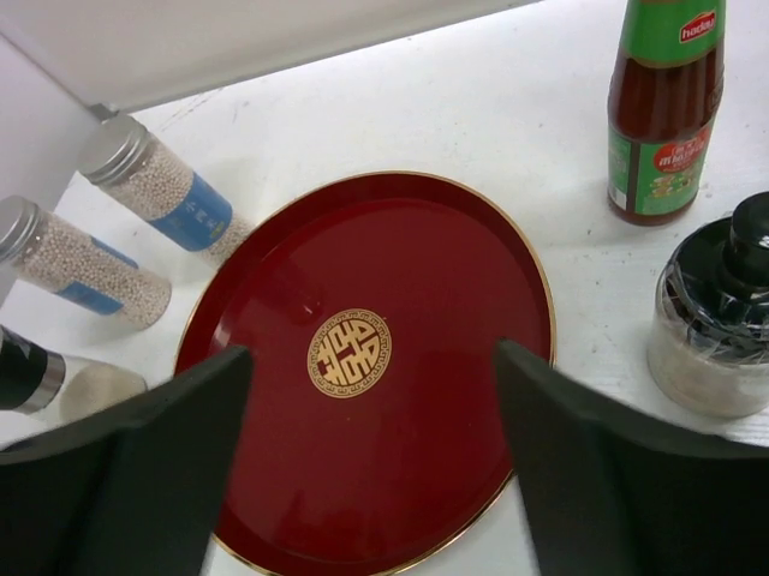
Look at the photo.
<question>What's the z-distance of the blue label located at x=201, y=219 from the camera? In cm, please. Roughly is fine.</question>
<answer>About 40 cm from the camera.</answer>
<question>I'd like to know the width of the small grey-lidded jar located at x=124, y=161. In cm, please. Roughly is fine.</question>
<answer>6 cm or so.</answer>
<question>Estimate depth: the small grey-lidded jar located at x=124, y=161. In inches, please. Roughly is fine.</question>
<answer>The small grey-lidded jar located at x=124, y=161 sits about 13 in away.</answer>
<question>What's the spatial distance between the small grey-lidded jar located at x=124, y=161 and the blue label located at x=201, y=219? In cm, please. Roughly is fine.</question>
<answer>roughly 8 cm</answer>
